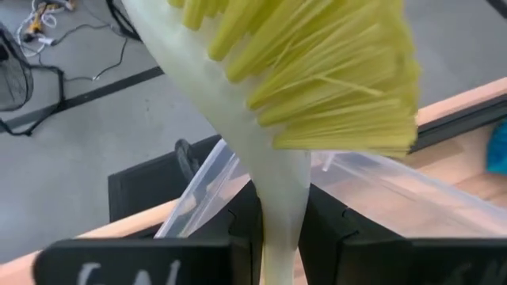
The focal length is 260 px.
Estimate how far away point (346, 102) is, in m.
0.060
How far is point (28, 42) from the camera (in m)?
1.627
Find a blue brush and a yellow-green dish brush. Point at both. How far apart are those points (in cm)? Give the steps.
Blue brush: at (493, 146), depth ~ 24.6 cm
Yellow-green dish brush: at (295, 70), depth ~ 5.9 cm
Gap in the image plane ~ 22.3 cm
Depth gap = 24.6 - 5.9 = 18.7 cm
Straight-line distance = sqrt(gap in the image plane**2 + depth gap**2) = sqrt(22.3**2 + 18.7**2) = 29.1 cm
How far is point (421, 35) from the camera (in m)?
1.311
